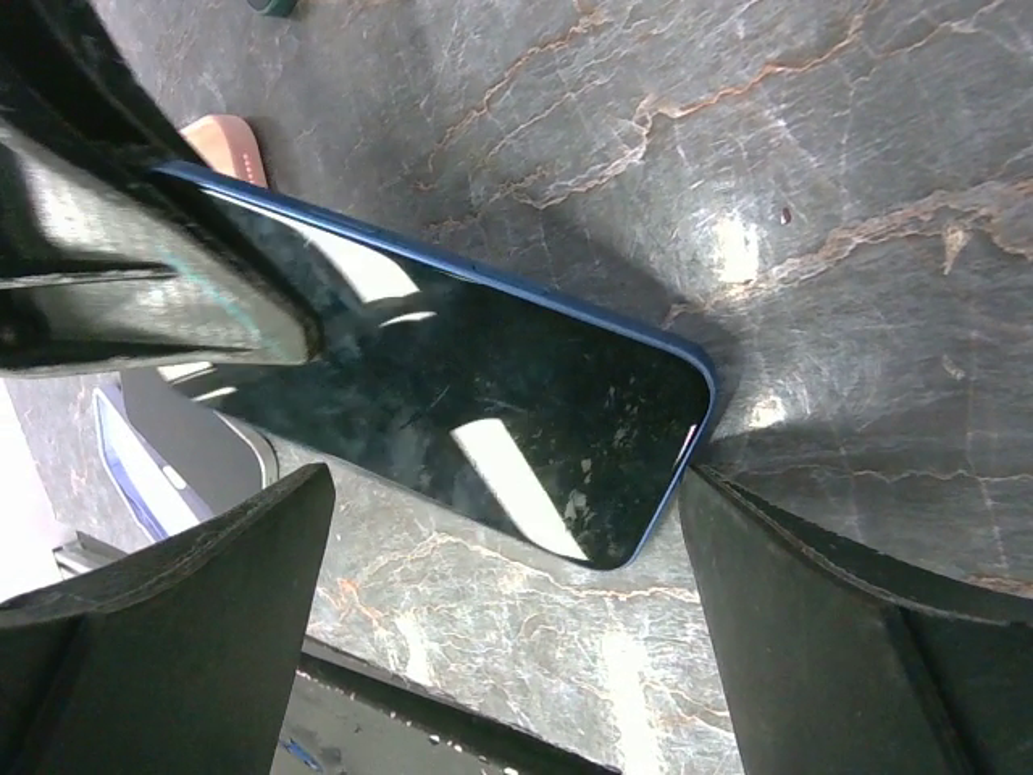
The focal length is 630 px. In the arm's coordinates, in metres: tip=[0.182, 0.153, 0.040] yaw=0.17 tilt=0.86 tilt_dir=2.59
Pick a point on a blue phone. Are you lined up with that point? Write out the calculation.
Blue phone: pixel (546, 415)
Going straight down, the gripper lands at: (540, 457)
Gap right in the image ≈ 0.002 m
Gap up in the image ≈ 0.012 m
Image right, in the arm's axes = (cos(yaw), sin(yaw)) = (cos(0.17), sin(0.17)) = (0.986, 0.169)
Image up, in the arm's axes = (-sin(yaw), cos(yaw)) = (-0.169, 0.986)
Move = gap right × image right + gap up × image up = 0.002 × (0.986, 0.169) + 0.012 × (-0.169, 0.986) = (0.000, 0.012) m
Target = tip + move = (0.182, 0.153) + (0.000, 0.012) = (0.182, 0.165) m
Length of the move = √(0.000² + 0.012²) = 0.012 m
Lined up (within 0.02 m)? 0.012 < 0.02, so yes
